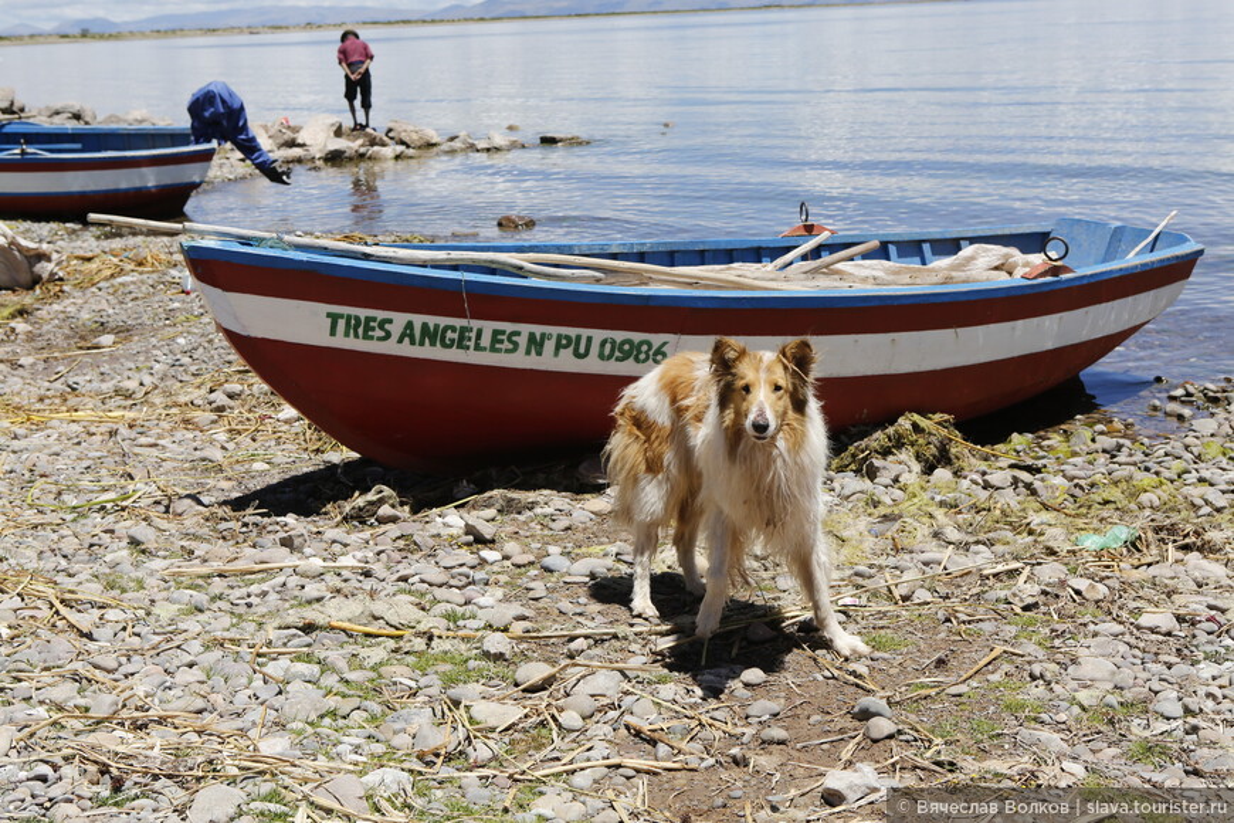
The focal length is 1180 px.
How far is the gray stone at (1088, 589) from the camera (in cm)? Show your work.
Opposite edges: (1067, 584), (1109, 594)
Actual size: about 23.7 cm
Size in the image = sqrt((1109 - 1067)^2 + (594 - 584)^2) = 43 px
Distance from the camera = focal length * actual size / size in the image = 1180 * 23.7 / 43 = 650.4 cm
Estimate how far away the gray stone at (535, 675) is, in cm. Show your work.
Opposite edges: (513, 676), (554, 676)
Actual size: about 19.3 cm
Size in the image = 554 - 513 = 41 px
Distance from the camera = focal length * actual size / size in the image = 1180 * 19.3 / 41 = 555.5 cm
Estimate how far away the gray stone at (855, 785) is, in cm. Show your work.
Opposite edges: (820, 794), (880, 781)
Actual size: about 24.1 cm
Size in the image = sqrt((880 - 820)^2 + (794 - 781)^2) = 61 px
Distance from the camera = focal length * actual size / size in the image = 1180 * 24.1 / 61 = 466.2 cm
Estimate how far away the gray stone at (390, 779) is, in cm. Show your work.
Opposite edges: (360, 780), (413, 780)
Actual size: about 20.5 cm
Size in the image = 413 - 360 = 53 px
Distance from the camera = focal length * actual size / size in the image = 1180 * 20.5 / 53 = 456.4 cm
